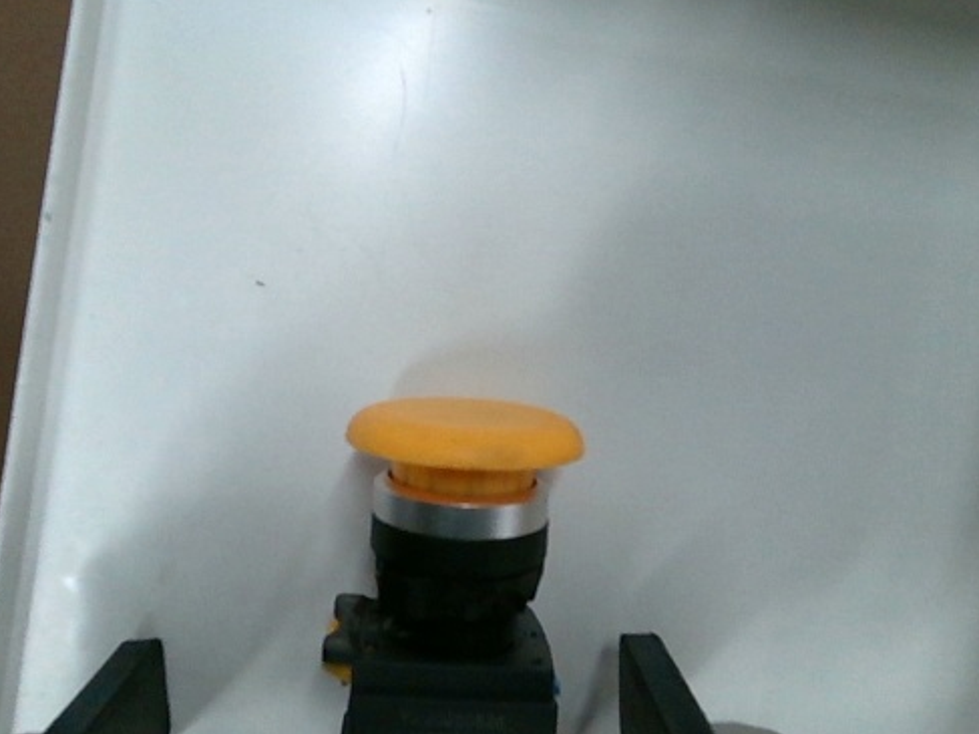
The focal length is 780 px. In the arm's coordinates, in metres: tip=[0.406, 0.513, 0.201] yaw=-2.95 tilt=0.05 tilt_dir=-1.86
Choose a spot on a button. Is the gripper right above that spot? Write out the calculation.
Button: at (457, 576)
Where the gripper would land: (393, 650)
Offset right in the image ≈ 0.012 m
Offset up in the image ≈ 0.026 m
Image right, in the arm's axes = (cos(yaw), sin(yaw)) = (cos(-2.95), sin(-2.95)) = (-0.982, -0.190)
Image up, in the arm's axes = (-sin(yaw), cos(yaw)) = (0.190, -0.982)
Move = offset right × image right + offset up × image up = 0.012 × (-0.982, -0.190) + 0.026 × (0.190, -0.982) = (-0.007, -0.028) m
Goal = tip + move = (0.406, 0.513) + (-0.007, -0.028) = (0.399, 0.485) m
Distance to move = √((-0.007)² + (-0.028)²) = 0.029 m
Lined up (within 0.02 m)? 0.029 ≥ 0.02, so no
